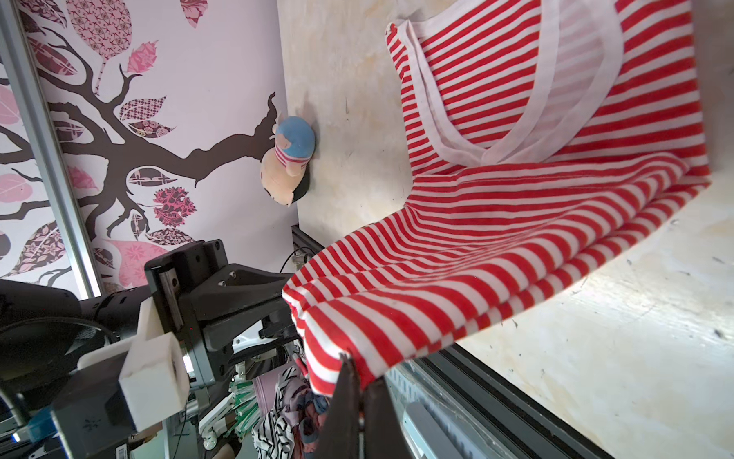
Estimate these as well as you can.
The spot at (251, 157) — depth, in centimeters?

70 centimeters.

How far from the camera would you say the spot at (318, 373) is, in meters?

0.10 meters.

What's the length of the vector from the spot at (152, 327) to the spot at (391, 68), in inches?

13 inches.

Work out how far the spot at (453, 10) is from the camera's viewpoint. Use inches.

9 inches.

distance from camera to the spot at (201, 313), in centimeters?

21 centimeters.

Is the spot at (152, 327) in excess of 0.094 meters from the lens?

Yes.

